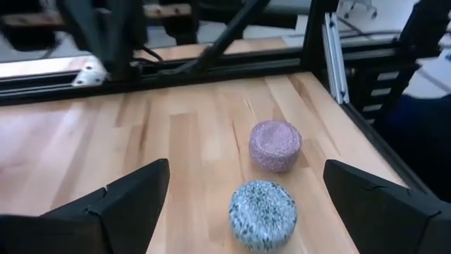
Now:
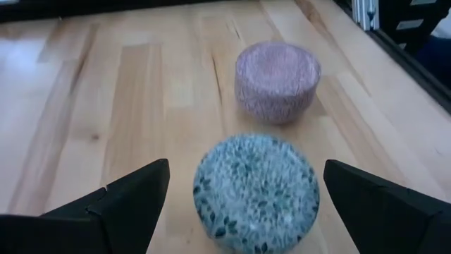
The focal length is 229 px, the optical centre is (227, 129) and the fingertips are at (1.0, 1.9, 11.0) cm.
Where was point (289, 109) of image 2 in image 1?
[283, 164]
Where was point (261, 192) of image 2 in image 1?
[265, 212]
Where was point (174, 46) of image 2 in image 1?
[205, 115]
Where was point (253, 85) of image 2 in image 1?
[260, 150]
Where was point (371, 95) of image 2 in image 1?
[340, 153]
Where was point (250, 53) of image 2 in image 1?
[258, 128]
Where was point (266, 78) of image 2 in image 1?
[268, 145]
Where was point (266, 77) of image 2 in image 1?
[268, 144]
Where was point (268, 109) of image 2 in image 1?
[270, 164]
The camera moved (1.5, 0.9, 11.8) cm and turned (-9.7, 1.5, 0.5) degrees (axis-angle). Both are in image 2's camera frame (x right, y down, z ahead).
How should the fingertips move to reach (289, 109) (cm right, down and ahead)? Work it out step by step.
In image 1: (283, 164)
Lens distortion: small
Without the rotation = (283, 164) rotated by (9.7, -1.5, -0.5) degrees = (276, 124)
Parallax in y = 124 - 109 = 15 px
Pixels from centre = 124 - 129 = -5 px
Depth = (focal length * move down - pixels from centre * move ahead) / parallax = (229 * 0.9 - (-5) * 11.8) / 15 = (206.1 - (-59)) / 15 = 265.1 / 15 = 17.7 cm
Right of the camera = (x - centre x) * depth / focal length = (289 - 227) * 17.7 / 229 = 4.8 cm
Down from the camera = (y - centre y) * depth / focal length = (109 - 129) * 17.7 / 229 = -1.5 cm
From the fingertips = (right, down, depth) - fingertips = (4.8, -1.5, 17.7) - (1.0, 1.9, 11.0) = (3.8, -3.4, 6.7) cm
Is that point where the fingertips would close? no
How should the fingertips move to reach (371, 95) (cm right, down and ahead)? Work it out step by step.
In image 1: (340, 153)
Lens distortion: small
Without the rotation = (340, 153) rotated by (9.7, -1.5, -0.5) degrees = (332, 113)
Parallax in x = 332 - 371 = -39 px
Pixels from centre = 332 - 227 = 105 px
Depth = (focal length * move right - pixels from centre * move ahead) / parallax = (229 * 1.5 - 105 * 11.8) / (-39) = (343.5 - 1239) / (-39) = -895.5 / (-39) = 23.0 cm
Right of the camera ≈ 14.7 cm
Down from the camera ≈ -3.4 cm
From the fingertips = (right, down, depth) - fingertips = (14.7, -3.4, 23.0) - (1.0, 1.9, 11.0) = (13.7, -5.3, 12.0) cm
Is that point where the fingertips would close? no
